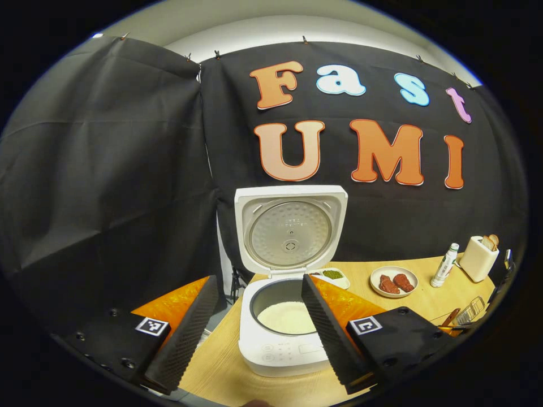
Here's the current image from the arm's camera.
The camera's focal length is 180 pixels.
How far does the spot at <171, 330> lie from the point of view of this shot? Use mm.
Approximately 59 mm.
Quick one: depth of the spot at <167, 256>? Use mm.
Approximately 625 mm.
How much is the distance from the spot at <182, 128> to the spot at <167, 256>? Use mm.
Approximately 671 mm.
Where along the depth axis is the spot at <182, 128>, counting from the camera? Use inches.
Approximately 28.2 in.
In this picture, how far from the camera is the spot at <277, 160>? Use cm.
Approximately 82.1 cm.
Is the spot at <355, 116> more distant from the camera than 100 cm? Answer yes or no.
No.
